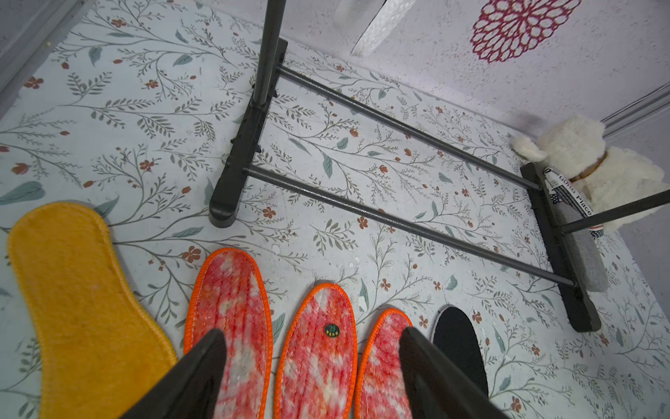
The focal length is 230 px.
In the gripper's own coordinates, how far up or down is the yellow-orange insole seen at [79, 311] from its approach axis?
6.5 centimetres down
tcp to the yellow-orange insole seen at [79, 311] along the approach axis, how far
roughly 6.8 centimetres
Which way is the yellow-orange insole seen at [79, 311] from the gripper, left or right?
left
